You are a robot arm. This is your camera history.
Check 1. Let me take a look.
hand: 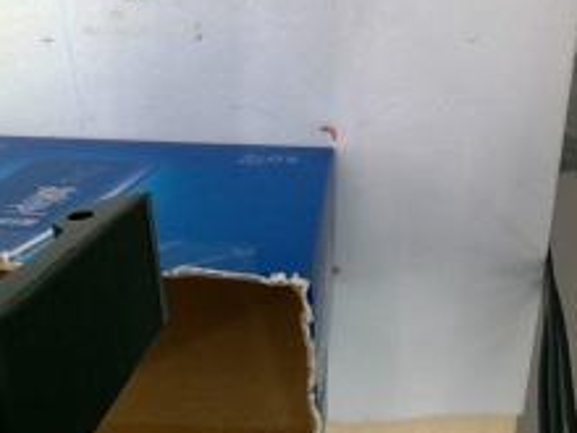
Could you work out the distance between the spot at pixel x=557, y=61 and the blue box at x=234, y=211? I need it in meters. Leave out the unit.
0.210
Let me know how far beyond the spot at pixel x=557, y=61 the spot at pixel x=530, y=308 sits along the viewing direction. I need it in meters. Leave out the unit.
0.066
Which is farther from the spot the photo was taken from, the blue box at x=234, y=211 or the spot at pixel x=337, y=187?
spot at pixel x=337, y=187
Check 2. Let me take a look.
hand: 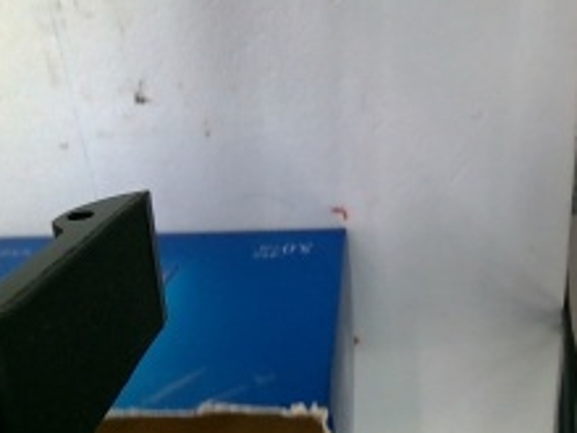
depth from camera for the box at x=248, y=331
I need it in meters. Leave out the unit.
0.264
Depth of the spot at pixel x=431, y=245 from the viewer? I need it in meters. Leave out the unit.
0.360
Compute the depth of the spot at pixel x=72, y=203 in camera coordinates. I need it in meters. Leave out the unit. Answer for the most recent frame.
0.382
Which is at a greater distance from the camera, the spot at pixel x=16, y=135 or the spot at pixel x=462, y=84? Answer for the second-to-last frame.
spot at pixel x=16, y=135
